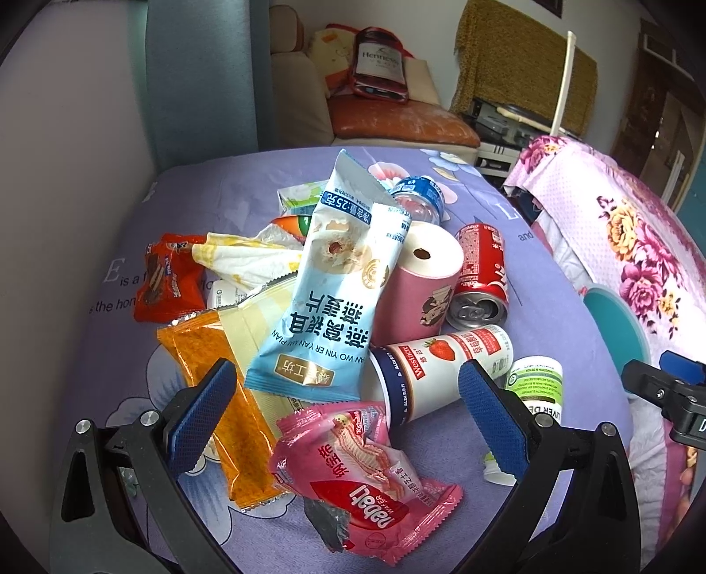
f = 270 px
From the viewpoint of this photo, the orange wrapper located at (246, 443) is five inches away.
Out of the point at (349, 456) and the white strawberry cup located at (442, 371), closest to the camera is the point at (349, 456).
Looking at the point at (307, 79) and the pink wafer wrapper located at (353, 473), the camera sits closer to the pink wafer wrapper located at (353, 473).
